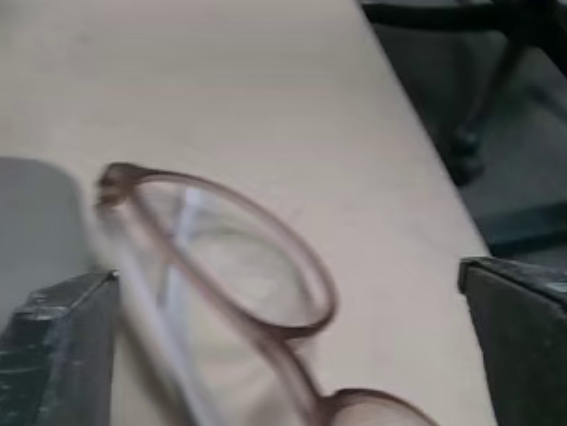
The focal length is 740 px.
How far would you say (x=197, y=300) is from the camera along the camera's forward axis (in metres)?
0.161

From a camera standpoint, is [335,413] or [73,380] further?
[335,413]

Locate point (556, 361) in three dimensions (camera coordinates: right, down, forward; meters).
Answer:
(0.029, 0.016, 0.080)

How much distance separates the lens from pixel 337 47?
22.0cm

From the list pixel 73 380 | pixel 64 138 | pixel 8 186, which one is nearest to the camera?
pixel 73 380

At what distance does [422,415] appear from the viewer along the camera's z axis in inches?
5.97

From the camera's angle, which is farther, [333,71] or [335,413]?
[333,71]

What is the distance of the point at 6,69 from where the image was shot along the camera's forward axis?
0.645 feet

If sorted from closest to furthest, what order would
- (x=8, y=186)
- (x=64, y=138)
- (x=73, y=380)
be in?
(x=73, y=380) → (x=8, y=186) → (x=64, y=138)

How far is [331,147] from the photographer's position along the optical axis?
19.5 centimetres

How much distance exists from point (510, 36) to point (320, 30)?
1.043m

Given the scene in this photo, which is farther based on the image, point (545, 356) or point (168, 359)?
point (168, 359)

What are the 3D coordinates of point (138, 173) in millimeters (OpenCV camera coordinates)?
(-36, -10, 179)

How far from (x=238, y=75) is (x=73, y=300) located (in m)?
0.136

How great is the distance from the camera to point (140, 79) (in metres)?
0.201

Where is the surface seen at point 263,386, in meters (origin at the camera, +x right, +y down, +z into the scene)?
(-0.004, 0.036, 0.151)

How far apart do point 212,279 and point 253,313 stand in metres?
0.012

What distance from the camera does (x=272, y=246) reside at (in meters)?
0.173

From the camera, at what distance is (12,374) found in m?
0.068

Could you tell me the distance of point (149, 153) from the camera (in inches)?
7.33

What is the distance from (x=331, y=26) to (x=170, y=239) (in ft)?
0.307

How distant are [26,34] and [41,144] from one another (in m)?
0.043
